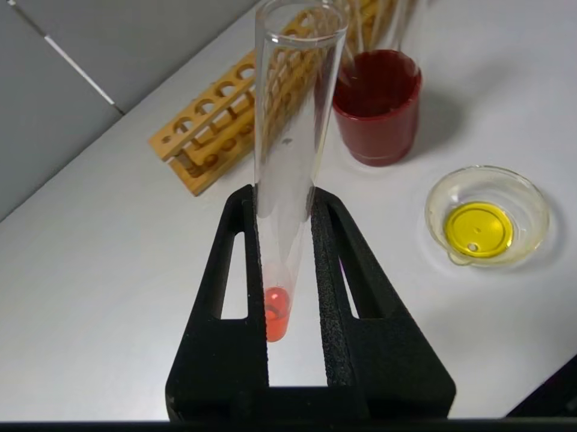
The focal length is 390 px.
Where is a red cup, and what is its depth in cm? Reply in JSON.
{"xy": [374, 101], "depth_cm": 38.4}
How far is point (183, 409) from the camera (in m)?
0.07
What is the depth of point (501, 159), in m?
0.36
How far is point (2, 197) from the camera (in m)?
0.58
